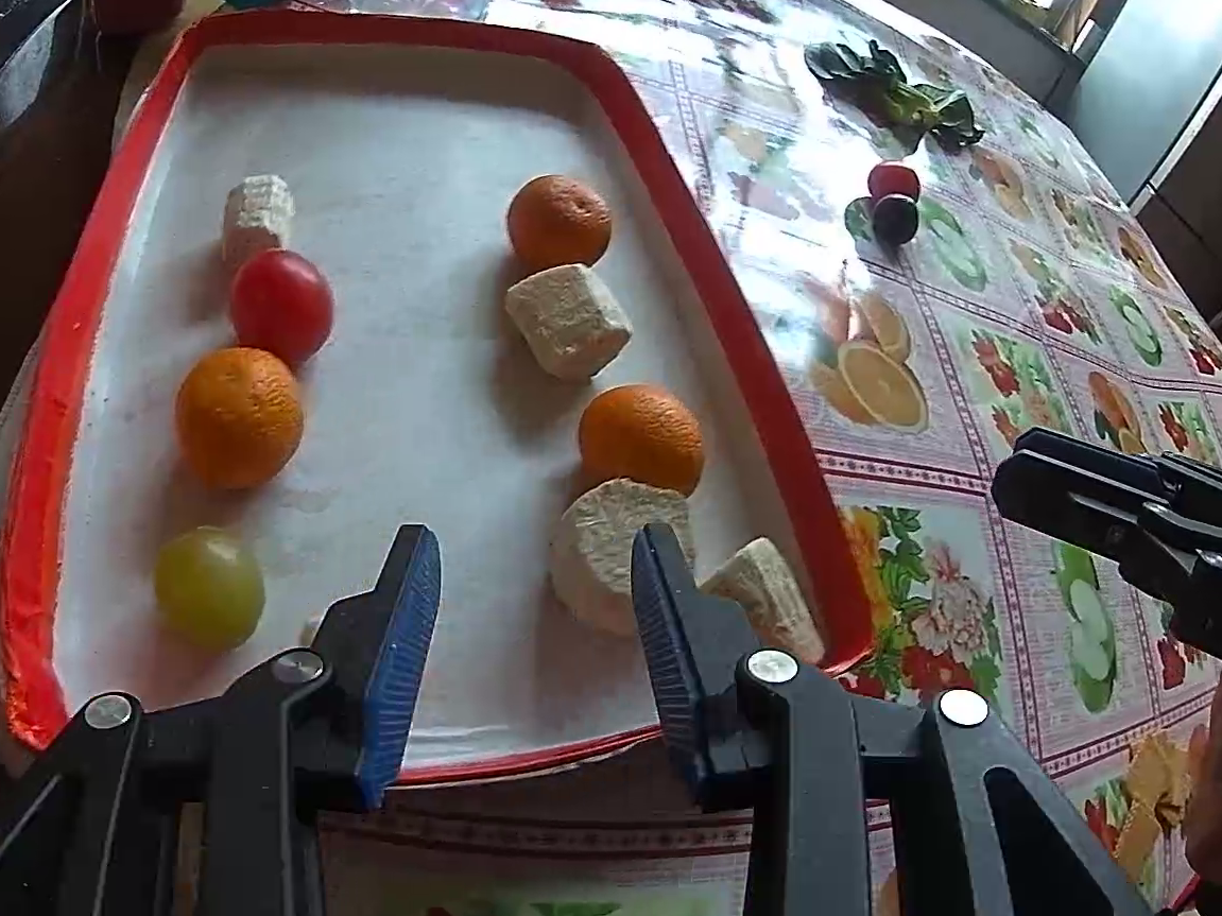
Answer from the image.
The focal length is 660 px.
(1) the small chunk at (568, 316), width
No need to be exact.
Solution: About 3 centimeters, judging by the image.
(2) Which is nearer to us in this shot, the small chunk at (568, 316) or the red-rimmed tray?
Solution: That's the small chunk.
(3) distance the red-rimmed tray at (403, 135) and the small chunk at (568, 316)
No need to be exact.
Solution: Close to 13 centimeters.
